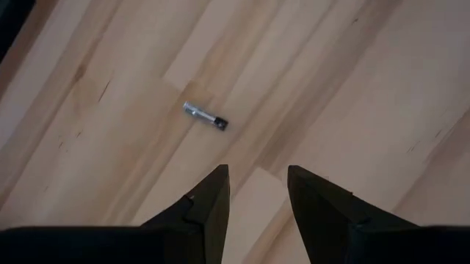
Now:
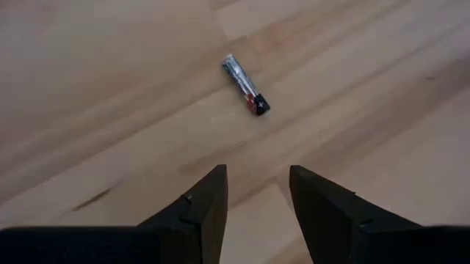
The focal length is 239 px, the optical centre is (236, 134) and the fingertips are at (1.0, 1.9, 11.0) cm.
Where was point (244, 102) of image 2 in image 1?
[211, 126]
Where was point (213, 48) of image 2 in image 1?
[173, 102]
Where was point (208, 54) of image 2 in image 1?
[173, 108]
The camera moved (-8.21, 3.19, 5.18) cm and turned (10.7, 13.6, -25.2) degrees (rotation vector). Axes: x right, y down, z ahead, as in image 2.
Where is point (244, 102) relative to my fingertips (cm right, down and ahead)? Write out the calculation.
Match in image 1: (211, 126)
Lens distortion: small
Without the rotation = (211, 126) rotated by (-10.7, -13.6, 25.2) degrees = (149, 147)
Disparity in x = 149 - 244 = -95 px
Pixels from centre = 149 - 236 = -87 px
Depth = (focal length * move right - pixels from centre * move ahead) / disparity = (239 * (-8.21) - (-87) * 5.18) / (-95) = (-1962.19 - (-450.66)) / (-95) = -1511.53 / (-95) = 15.9 cm
Right of the camera = (x - centre x) * depth / focal length = (244 - 236) * 15.9 / 239 = 0.5 cm
Down from the camera = (y - centre y) * depth / focal length = (102 - 134) * 15.9 / 239 = -2.1 cm
Offset = (right, down, depth) - fingertips = (0.5, -2.1, 15.9) - (1.0, 1.9, 11.0) = (-0.5, -4.0, 4.9) cm
Between the fingers? no
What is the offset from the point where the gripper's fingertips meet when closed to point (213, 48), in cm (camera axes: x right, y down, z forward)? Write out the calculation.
Match in image 1: (173, 102)
Lens distortion: small
Without the rotation = (173, 102) rotated by (-10.7, -13.6, 25.2) degrees = (123, 106)
Disparity in x = 123 - 213 = -90 px
Pixels from centre = 123 - 236 = -113 px
Depth = (focal length * move right - pixels from centre * move ahead) / disparity = (239 * (-8.21) - (-113) * 5.18) / (-90) = (-1962.19 - (-585.34)) / (-90) = -1376.85 / (-90) = 15.3 cm
Right of the camera = (x - centre x) * depth / focal length = (213 - 236) * 15.3 / 239 = -1.5 cm
Down from the camera = (y - centre y) * depth / focal length = (48 - 134) * 15.3 / 239 = -5.5 cm
Offset = (right, down, depth) - fingertips = (-1.5, -5.5, 15.3) - (1.0, 1.9, 11.0) = (-2.5, -7.4, 4.3) cm
Between the fingers? no
